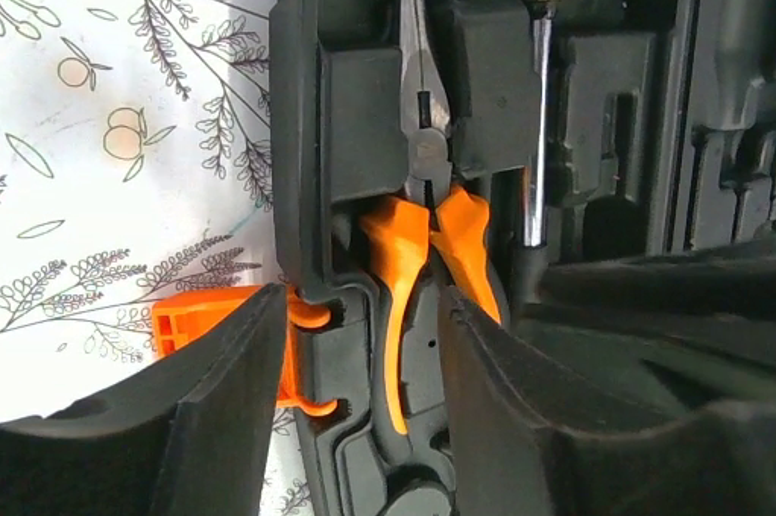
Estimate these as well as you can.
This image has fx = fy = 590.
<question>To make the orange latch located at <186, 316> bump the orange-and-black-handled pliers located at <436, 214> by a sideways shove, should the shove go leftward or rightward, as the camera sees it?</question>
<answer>rightward</answer>
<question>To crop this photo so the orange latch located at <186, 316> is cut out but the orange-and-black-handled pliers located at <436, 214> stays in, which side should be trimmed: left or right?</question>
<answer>left</answer>
